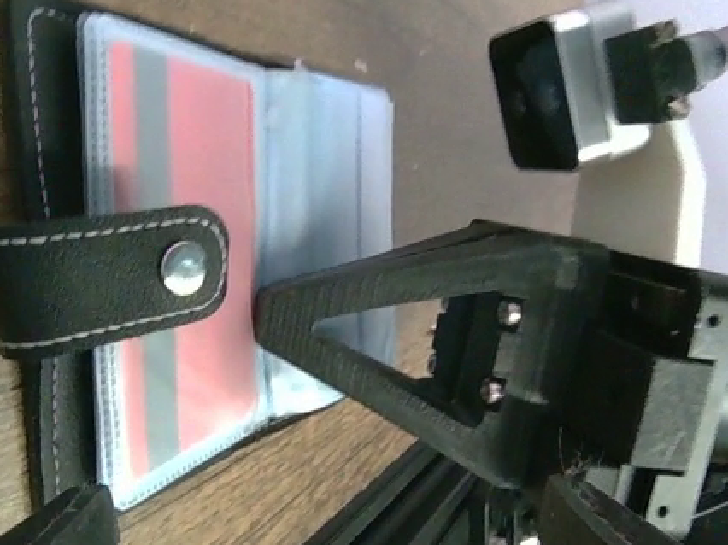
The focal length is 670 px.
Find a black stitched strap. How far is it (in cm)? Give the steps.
Pixel: (76, 281)
Edge pixels: (101, 217), (121, 337)
Apparent span = √((121 − 101)² + (337 − 217)²) = 122 px
Real span ≈ 2.1 cm
Distance from the camera = focal length × real span ÷ apparent span = 670 × 2.1 ÷ 122 = 11.5 cm
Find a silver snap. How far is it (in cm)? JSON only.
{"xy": [183, 269], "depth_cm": 12.1}
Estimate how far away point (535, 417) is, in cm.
16.8
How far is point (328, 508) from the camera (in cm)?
23.2
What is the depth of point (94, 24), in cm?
12.3
